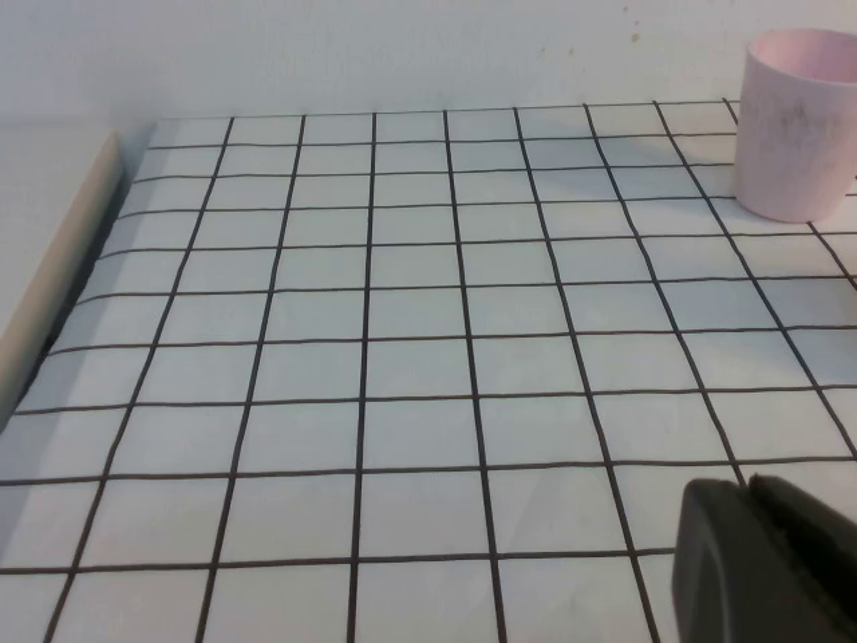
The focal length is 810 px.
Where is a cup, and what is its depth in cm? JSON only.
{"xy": [802, 123], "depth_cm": 39.8}
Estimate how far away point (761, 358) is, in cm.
35.2
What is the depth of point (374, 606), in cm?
26.4
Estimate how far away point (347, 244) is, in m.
0.423
